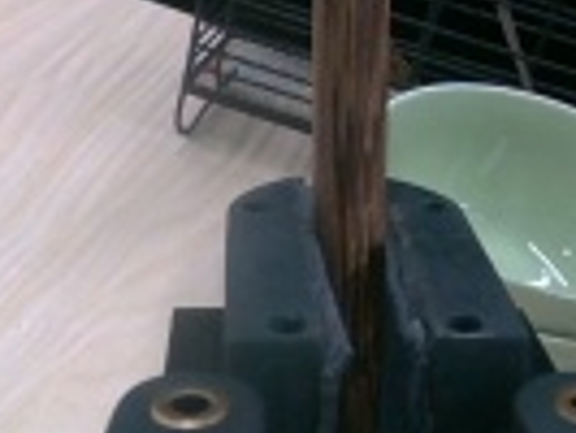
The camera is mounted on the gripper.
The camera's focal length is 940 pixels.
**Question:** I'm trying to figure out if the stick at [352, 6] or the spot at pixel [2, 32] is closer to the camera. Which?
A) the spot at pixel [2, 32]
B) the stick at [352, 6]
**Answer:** B)

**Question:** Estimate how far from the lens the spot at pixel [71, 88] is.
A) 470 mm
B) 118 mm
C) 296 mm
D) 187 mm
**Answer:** A)

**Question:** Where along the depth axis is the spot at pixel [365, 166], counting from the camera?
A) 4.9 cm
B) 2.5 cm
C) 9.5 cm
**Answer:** C)

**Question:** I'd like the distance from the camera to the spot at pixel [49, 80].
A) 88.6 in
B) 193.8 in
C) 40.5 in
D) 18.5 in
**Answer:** D)

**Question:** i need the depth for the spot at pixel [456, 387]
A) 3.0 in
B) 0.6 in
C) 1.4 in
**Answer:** A)

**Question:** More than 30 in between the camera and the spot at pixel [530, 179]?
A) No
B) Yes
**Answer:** A)

